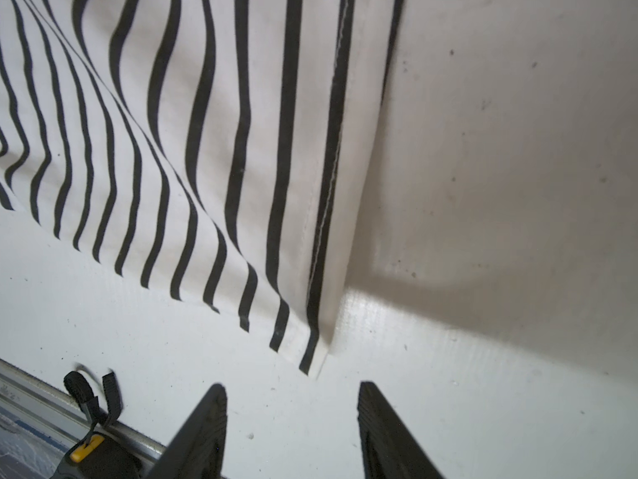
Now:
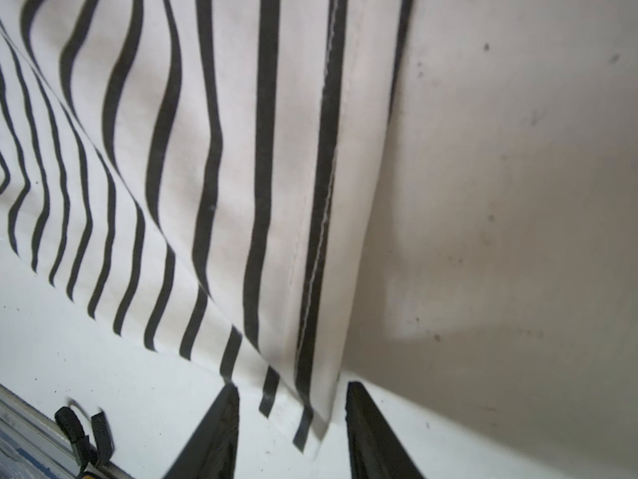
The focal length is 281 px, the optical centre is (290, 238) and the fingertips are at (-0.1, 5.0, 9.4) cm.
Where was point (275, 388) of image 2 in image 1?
[285, 324]
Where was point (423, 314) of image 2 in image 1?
[403, 256]
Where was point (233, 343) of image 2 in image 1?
[250, 288]
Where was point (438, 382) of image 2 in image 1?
[415, 310]
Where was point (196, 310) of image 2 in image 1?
[217, 262]
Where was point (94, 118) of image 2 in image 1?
[140, 94]
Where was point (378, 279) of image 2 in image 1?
[368, 229]
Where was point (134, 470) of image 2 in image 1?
[142, 425]
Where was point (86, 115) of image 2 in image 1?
[131, 92]
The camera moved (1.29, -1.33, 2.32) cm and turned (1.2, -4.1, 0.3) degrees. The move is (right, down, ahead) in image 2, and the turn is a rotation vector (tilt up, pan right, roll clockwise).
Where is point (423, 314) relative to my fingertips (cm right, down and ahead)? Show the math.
Same point in image 1: (403, 256)
Lens distortion: small, but non-square pixels can throw off triangulation
Depth ≈ 9.0 cm
Right of the camera = (x − centre x) × depth ÷ focal length = (423 − 290) × 9.0 ÷ 281 = 4.3 cm
Down from the camera = (y − centre y) × depth ÷ focal length = (314 − 238) × 9.0 ÷ 281 = 2.4 cm
From the fingertips = (right, down, depth) − fingertips = (4.3, 2.4, 9.0) − (-0.1, 5.0, 9.4) = (4.4, -2.6, -0.4) cm
Would the fingertips close on that exact spot? no
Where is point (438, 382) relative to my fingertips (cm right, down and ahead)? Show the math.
Same point in image 1: (415, 310)
Lens distortion: small
Without the rotation = (415, 310) rotated by (-1.2, 4.1, -0.3) degrees = (441, 318)
Disparity in y = 318 − 382 = -64 px
Pixels from centre = 318 − 238 = 80 px
Depth = (focal length × move down − pixels from centre × move ahead) ÷ disparity = (281 × (-1.33) − 80 × 2.32) ÷ (-64) = (-373.73 − 185.6) ÷ (-64) = -559.33 ÷ (-64) = 8.7 cm
Right of the camera ≈ 4.6 cm
Down from the camera ≈ 4.2 cm
From the fingertips = (right, down, depth) − fingertips = (4.6, 4.2, 8.7) − (-0.1, 5.0, 9.4) = (4.7, -0.8, -0.7) cm
Would the fingertips close on that exact spot? maybe
